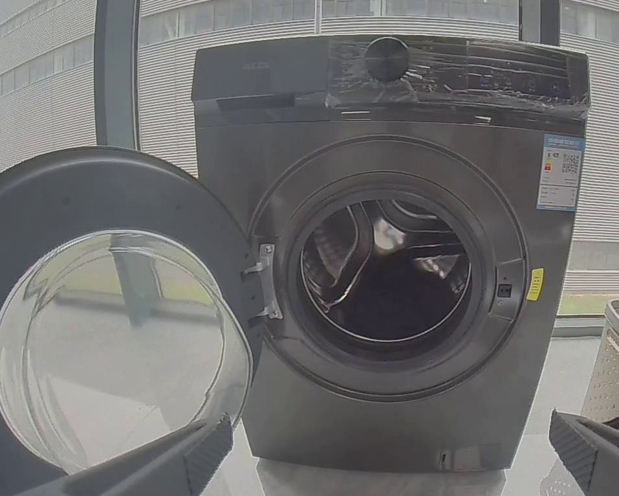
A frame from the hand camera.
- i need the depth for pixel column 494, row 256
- 45.6 centimeters
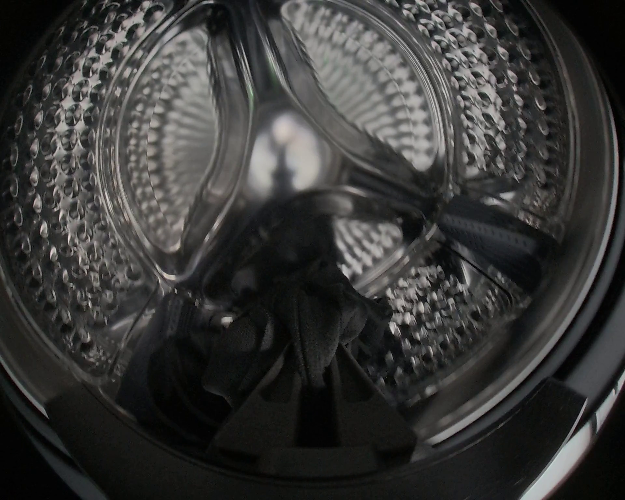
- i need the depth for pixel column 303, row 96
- 12.5 centimeters
